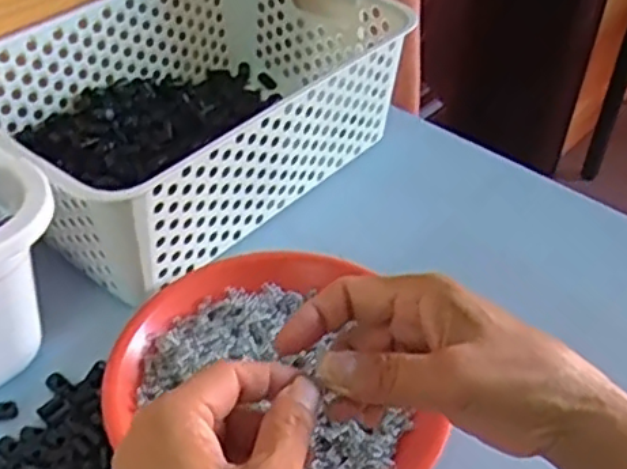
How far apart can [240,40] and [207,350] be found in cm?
34.0

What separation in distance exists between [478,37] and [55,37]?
1.11 metres

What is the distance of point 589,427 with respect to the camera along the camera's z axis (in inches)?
12.73

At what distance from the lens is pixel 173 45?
656 mm

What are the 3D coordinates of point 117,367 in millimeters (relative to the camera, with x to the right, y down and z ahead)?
(-113, 77, 452)

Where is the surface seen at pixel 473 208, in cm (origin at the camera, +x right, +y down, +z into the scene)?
(13.8, -2.2, 66.6)

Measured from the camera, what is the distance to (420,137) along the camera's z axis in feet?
2.22

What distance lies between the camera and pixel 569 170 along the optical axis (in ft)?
5.37

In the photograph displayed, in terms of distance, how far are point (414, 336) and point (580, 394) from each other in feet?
0.25

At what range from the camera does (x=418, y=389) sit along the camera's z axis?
0.32m

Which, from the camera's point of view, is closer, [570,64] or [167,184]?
[167,184]

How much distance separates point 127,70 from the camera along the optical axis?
630mm

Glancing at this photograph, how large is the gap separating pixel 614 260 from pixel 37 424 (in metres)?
0.43

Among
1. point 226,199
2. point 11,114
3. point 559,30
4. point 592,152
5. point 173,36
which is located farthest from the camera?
point 592,152

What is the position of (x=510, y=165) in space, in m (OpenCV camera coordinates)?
(0.162, -0.057, 0.634)

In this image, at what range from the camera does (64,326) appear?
1.645 ft

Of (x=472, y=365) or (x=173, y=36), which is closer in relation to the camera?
(x=472, y=365)

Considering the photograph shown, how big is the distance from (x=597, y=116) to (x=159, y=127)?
1.19 meters

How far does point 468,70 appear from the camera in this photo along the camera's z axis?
1581 millimetres

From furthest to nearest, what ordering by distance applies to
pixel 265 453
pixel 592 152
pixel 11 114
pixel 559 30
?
pixel 592 152 > pixel 559 30 > pixel 11 114 > pixel 265 453

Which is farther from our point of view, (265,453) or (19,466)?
(19,466)

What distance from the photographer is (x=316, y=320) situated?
361 mm

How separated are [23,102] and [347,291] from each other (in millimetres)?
333
